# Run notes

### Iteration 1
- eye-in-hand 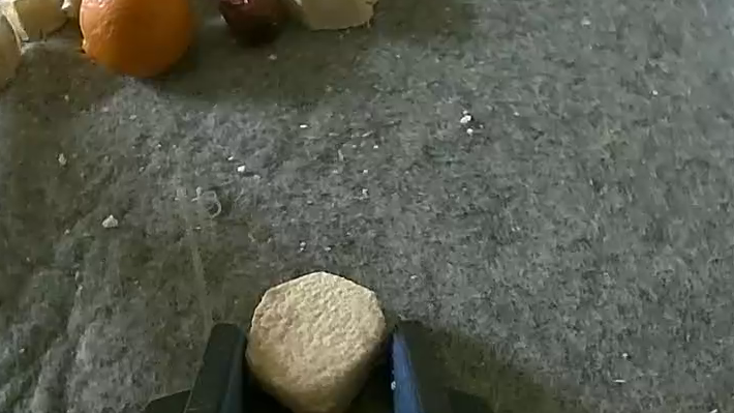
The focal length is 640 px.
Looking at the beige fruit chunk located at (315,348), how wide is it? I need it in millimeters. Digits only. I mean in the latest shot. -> 25

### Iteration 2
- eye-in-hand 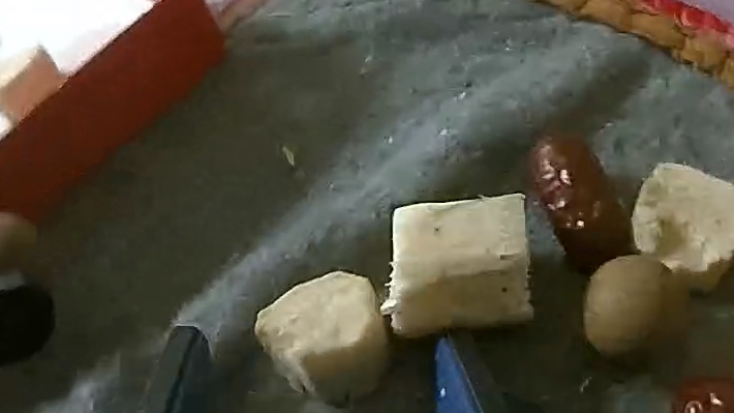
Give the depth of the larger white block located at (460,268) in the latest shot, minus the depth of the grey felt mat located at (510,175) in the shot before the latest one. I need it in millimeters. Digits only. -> -37
